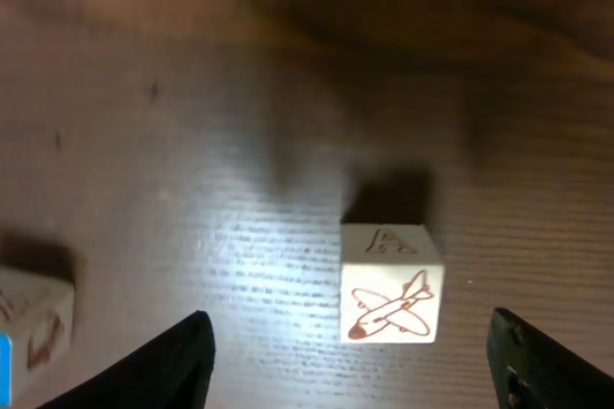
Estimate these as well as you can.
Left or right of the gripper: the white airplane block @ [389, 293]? Right
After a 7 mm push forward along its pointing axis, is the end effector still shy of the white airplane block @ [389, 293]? Yes
